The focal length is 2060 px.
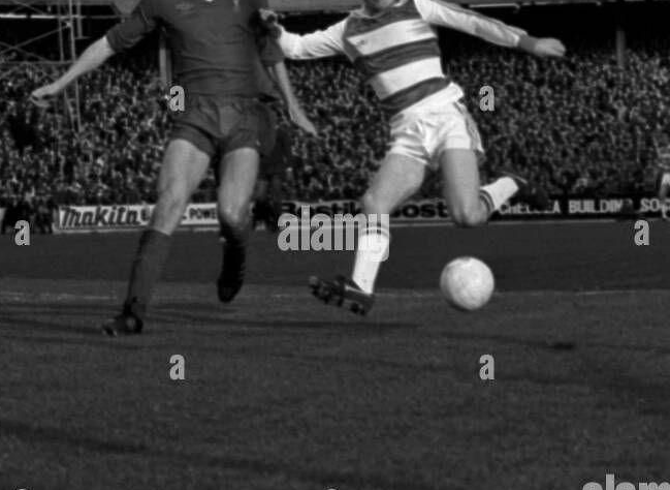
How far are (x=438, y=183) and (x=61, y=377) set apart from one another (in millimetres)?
43027

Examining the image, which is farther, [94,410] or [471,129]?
[471,129]

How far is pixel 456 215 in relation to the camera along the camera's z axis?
13.1 m

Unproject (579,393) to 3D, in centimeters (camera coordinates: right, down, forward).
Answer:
(101, 61, 848)

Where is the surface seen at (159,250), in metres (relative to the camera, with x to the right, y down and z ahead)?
(-1.03, 0.03, 12.08)

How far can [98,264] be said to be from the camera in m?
25.0

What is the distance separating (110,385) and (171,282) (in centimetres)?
1056

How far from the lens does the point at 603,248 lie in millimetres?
26741

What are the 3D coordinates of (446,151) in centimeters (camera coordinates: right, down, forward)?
(70, -59, 1301)

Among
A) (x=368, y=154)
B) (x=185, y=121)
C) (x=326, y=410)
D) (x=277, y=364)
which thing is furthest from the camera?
(x=368, y=154)

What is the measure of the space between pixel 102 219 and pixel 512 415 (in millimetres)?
44054

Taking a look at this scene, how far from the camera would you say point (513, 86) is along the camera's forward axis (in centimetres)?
5819

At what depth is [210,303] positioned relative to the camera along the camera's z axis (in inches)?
603

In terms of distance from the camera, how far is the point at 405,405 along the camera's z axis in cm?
811

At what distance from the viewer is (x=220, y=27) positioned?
12.5 metres

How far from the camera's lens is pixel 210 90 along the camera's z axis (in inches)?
494

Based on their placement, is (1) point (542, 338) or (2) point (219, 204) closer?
(1) point (542, 338)

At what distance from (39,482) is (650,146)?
47548 millimetres

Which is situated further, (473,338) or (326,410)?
(473,338)

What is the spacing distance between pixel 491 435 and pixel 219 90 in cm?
570

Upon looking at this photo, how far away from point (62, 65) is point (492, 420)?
5229cm

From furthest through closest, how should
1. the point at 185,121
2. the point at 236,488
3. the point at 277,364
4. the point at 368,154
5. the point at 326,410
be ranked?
1. the point at 368,154
2. the point at 185,121
3. the point at 277,364
4. the point at 326,410
5. the point at 236,488

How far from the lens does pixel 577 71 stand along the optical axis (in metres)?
58.4
